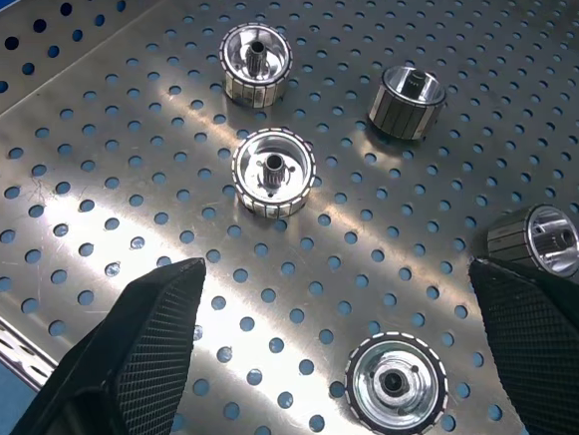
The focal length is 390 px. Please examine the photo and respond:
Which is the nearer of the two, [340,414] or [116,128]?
[340,414]

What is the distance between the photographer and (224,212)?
199 millimetres

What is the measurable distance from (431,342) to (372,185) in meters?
0.087

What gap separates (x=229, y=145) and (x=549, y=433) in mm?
183

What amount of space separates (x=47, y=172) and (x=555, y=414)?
0.215m

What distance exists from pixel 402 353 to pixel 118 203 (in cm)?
14.9

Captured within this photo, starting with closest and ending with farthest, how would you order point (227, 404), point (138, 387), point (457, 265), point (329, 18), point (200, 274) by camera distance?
point (138, 387), point (200, 274), point (227, 404), point (457, 265), point (329, 18)

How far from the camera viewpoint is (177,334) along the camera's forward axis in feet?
0.269

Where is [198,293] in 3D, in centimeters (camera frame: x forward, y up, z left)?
(9.9, -1.9, 2.3)

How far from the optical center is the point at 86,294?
0.174 meters

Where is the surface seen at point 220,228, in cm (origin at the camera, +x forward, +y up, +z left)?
(19.5, -0.6, 3.4)

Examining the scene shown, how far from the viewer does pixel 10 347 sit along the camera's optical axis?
0.438 feet

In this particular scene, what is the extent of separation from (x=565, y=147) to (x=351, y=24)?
161mm

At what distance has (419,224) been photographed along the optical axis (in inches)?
8.32

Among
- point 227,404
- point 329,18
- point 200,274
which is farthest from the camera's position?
point 329,18

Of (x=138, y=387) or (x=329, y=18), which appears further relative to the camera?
(x=329, y=18)

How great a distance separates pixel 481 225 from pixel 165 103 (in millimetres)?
188

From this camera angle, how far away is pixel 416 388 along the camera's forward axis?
15.9cm

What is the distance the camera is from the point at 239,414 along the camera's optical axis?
0.534 ft

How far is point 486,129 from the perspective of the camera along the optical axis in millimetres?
247

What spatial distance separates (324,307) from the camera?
187mm

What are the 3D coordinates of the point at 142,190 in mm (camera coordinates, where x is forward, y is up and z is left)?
(196, 14, 73)

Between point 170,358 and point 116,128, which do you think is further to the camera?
point 116,128
